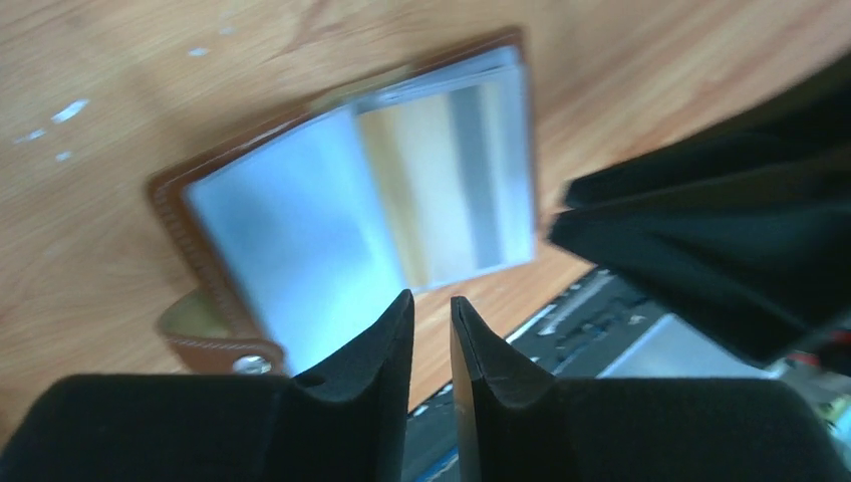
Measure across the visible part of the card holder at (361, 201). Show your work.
True size ≈ 15.4 cm
Edges: (200, 285), (530, 124)
Size in the image = √((530 - 200)² + (285 - 124)²) = 367 px
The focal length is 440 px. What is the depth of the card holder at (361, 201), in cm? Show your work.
Depth = focal length · true size / size in the image = 440 · 15.4 / 367 = 18.5 cm
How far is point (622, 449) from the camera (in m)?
0.03
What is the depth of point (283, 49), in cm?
14.1
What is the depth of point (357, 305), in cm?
18.8
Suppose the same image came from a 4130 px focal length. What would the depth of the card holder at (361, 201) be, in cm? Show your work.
Depth = focal length · true size / size in the image = 4130 · 15.4 / 367 = 173.3 cm
